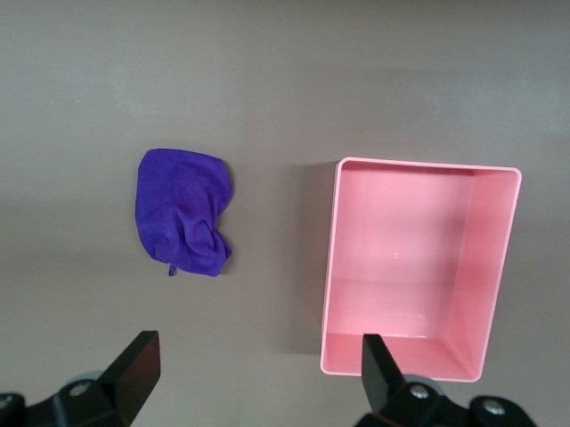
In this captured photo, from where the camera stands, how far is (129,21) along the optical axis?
0.508m

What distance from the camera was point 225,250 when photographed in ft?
1.847

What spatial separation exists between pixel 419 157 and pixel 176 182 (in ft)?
1.265

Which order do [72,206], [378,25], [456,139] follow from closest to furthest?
[378,25] → [456,139] → [72,206]

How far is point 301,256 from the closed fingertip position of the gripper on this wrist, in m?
0.418

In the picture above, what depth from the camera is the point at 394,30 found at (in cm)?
50.4

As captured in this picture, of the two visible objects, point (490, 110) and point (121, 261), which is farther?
point (121, 261)

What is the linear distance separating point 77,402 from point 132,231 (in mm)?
519

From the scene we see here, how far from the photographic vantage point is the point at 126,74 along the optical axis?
0.523 meters

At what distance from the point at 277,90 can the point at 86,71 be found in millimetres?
294

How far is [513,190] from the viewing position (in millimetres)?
458

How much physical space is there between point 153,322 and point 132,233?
0.545 feet

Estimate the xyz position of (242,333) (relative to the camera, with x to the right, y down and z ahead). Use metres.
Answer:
(-0.079, 0.211, 0.613)

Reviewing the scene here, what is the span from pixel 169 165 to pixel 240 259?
7.57 inches

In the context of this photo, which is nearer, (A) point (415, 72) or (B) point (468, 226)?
(A) point (415, 72)

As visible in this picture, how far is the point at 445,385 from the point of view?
62.8 cm

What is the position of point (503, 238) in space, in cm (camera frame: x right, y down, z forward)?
(30.1, 3.3, 47.6)

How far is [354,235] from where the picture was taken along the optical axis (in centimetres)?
56.8

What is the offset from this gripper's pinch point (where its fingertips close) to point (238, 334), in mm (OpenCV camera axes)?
(-77, 155, 451)

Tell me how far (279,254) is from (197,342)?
0.224 metres

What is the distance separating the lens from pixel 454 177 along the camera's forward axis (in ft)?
1.793

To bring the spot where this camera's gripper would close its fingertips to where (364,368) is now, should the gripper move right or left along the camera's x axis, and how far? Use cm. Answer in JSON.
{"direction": "right", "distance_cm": 4.3}

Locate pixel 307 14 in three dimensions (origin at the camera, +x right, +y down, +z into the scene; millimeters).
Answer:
(30, -294, 501)

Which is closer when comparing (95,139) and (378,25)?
(378,25)

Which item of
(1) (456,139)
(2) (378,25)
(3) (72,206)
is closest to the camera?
(2) (378,25)

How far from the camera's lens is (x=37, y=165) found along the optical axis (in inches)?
21.87

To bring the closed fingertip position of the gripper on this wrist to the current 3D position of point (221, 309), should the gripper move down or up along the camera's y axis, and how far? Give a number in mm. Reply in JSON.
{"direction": "down", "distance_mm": 106}
